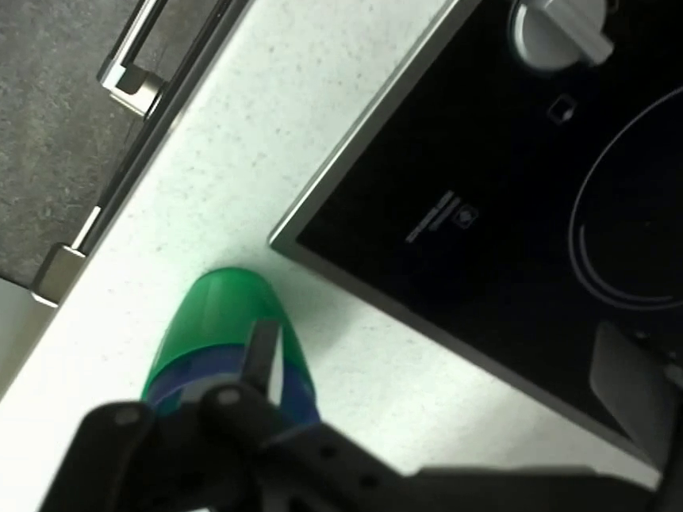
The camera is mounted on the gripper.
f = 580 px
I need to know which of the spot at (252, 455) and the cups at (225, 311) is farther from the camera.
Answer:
Of the two, the spot at (252, 455) and the cups at (225, 311), the farther is the cups at (225, 311).
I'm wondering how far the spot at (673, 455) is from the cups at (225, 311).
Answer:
As the crow flies, the cups at (225, 311) to the spot at (673, 455) is 204 mm.
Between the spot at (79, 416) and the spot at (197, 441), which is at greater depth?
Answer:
Ranking the spot at (79, 416) and the spot at (197, 441) by depth, the farther comes out as the spot at (79, 416).
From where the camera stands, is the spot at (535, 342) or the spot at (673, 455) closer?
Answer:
The nearer to the camera, of the spot at (535, 342) and the spot at (673, 455), is the spot at (673, 455).
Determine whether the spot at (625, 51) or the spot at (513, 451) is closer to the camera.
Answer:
In the depth comparison of the spot at (625, 51) and the spot at (513, 451), the closer one is the spot at (625, 51).
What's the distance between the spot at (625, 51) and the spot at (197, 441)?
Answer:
A straight line from the spot at (625, 51) to the spot at (197, 441) would be 269 mm long.
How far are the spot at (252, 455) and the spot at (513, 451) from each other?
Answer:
The estimated distance from the spot at (513, 451) to the spot at (252, 455) is 383 mm.
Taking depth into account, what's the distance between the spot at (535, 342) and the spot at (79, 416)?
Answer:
From the spot at (535, 342) to the spot at (79, 416) it is 289 mm.
